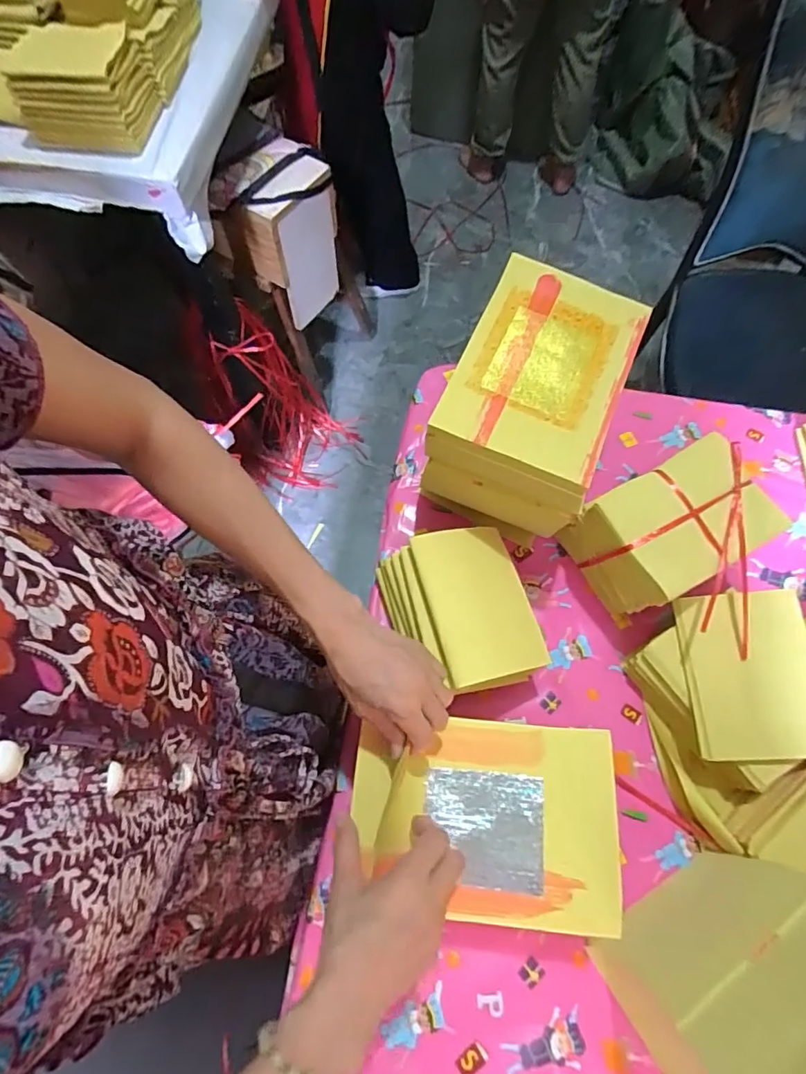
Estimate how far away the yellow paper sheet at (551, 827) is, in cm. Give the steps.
Opposite edges: (353, 821), (618, 821)
Real size: about 23.4 cm
Size in pixels = 618 - 353 = 265 px
Focal length: about 520 px
Depth = focal length * real size / size in pixels = 520 * 23.4 / 265 = 45.9 cm
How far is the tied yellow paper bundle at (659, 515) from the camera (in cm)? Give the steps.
Opposite edges: (587, 583), (748, 479)
Real size: about 21.7 cm
Size in pixels = sqrt((748 - 587)^2 + (583 - 479)^2) = 192 px
Depth = focal length * real size / size in pixels = 520 * 21.7 / 192 = 58.8 cm
